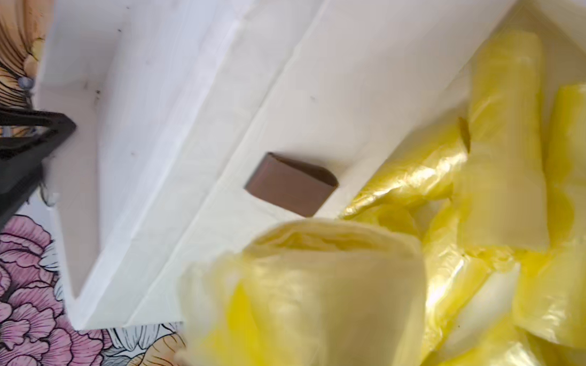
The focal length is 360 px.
The spot at column 481, row 129 is more remote from the camera than the spot at column 403, row 33 by 37 mm.
Comparing the spot at column 307, row 6 with the spot at column 581, row 321, the object at greater depth is the spot at column 581, row 321.
The range from the camera to the spot at column 355, row 30 is 118 mm.
Along the camera's viewing axis, the spot at column 233, row 9 is 107 mm out.
